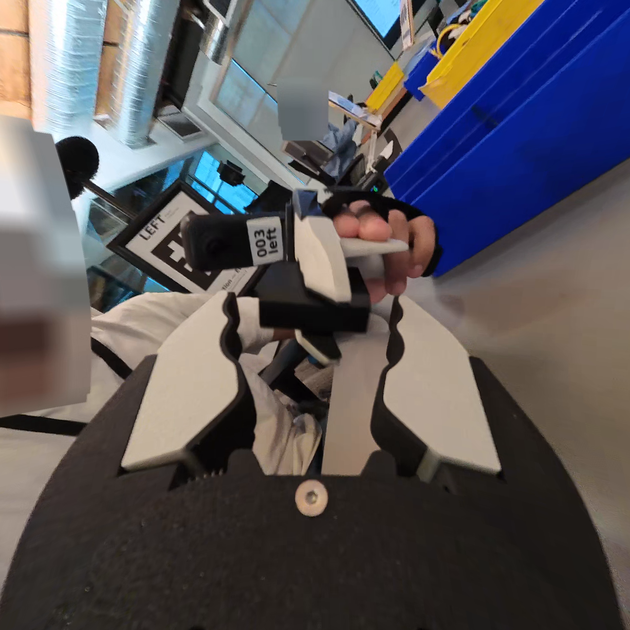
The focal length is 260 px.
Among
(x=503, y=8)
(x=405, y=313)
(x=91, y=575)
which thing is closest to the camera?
(x=91, y=575)

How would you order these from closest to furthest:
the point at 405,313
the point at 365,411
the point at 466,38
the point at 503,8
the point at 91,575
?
the point at 91,575
the point at 405,313
the point at 365,411
the point at 503,8
the point at 466,38

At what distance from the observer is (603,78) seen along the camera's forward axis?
0.611 ft

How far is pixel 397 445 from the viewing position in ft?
0.226

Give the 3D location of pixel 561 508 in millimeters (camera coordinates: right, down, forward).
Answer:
(48, 38, 52)

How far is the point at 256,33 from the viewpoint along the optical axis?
3901mm

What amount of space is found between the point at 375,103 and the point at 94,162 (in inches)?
68.02

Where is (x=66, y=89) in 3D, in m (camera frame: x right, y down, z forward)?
(-2.083, -1.893, 2.215)

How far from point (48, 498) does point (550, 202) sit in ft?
1.220

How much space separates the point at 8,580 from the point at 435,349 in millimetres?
106

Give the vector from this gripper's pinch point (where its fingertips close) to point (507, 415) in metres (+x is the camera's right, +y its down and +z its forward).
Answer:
(0.050, 0.037, -0.074)

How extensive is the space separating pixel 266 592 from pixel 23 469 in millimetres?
397

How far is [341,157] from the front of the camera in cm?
190.0

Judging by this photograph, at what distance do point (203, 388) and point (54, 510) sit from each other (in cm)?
3.5

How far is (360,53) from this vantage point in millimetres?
3826

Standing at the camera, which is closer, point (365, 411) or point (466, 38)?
point (365, 411)

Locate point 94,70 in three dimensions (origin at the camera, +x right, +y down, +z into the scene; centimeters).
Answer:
(-194.6, -215.1, 232.7)

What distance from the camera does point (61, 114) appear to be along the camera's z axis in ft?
7.611

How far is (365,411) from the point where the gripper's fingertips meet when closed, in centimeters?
21.0

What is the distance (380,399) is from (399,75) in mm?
2207

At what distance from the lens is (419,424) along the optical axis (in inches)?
2.61

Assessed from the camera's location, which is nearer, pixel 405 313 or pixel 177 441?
pixel 177 441

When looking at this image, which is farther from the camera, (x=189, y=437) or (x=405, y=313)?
(x=405, y=313)

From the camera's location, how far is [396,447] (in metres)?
0.069

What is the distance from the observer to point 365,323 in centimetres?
12.3

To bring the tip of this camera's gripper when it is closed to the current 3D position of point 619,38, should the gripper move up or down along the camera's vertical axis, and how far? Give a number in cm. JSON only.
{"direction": "up", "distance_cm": 16.9}

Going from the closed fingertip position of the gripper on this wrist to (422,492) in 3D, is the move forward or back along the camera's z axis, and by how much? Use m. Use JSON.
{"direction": "back", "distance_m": 0.093}
